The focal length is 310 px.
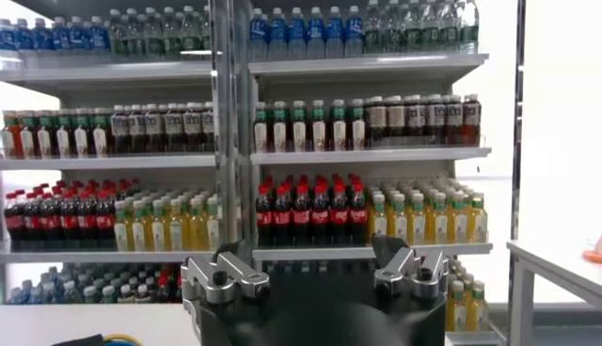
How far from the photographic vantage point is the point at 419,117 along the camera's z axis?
1143mm

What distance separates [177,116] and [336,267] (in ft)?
2.92

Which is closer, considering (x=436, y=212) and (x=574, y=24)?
(x=436, y=212)

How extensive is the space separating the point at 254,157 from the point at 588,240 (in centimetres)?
110.3

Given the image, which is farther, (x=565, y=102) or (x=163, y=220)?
(x=565, y=102)

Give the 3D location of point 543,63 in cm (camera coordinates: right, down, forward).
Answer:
(120.3, -57.1, 155.7)

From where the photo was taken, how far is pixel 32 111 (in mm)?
1214

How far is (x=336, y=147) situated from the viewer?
3.821ft

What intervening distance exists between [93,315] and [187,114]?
2.503 ft

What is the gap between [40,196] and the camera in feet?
4.00

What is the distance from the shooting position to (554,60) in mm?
1554

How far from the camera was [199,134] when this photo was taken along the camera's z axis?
119.1cm

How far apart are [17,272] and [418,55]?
252.5cm

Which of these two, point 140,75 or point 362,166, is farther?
point 362,166

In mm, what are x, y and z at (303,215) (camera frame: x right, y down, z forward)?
(-4, 143, 1154)

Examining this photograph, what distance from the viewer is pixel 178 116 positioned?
3.857 ft

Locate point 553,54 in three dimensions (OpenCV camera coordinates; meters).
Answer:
(1.250, -0.616, 1.551)

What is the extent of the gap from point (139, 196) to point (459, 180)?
142.4 cm

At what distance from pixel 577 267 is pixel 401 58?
0.81 metres

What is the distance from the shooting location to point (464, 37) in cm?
113.9

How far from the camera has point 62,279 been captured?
1258 millimetres
